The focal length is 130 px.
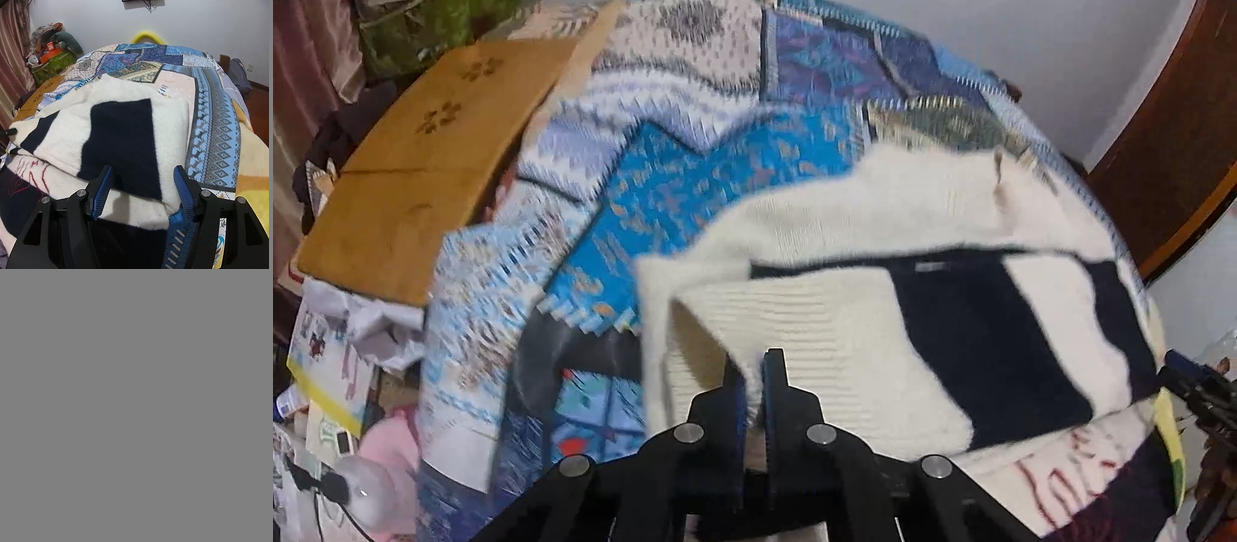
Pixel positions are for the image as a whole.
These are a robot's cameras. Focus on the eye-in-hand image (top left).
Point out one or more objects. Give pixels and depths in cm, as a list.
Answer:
- sweater [121, 132]: 17.1 cm

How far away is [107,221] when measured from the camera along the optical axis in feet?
0.38

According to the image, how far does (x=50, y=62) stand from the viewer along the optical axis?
42.84 inches

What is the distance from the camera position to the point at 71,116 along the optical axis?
216 millimetres

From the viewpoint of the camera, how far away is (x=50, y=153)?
0.529 ft

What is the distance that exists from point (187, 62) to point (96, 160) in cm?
48.6

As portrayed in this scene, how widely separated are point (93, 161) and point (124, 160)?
0.04 m

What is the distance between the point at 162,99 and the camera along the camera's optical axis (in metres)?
0.20

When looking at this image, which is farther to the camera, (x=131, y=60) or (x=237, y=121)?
(x=131, y=60)

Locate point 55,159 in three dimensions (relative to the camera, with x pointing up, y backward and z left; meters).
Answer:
(-0.035, -0.156, 0.114)

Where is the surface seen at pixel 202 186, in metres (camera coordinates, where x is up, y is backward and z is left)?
(-0.072, -0.147, -0.092)

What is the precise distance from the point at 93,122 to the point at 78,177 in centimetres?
8.6

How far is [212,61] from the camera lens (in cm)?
45.9

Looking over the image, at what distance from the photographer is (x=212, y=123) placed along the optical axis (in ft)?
0.59

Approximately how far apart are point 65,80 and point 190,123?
667 millimetres

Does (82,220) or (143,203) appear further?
(143,203)

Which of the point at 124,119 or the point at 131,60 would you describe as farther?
the point at 131,60

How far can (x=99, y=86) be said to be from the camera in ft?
0.88
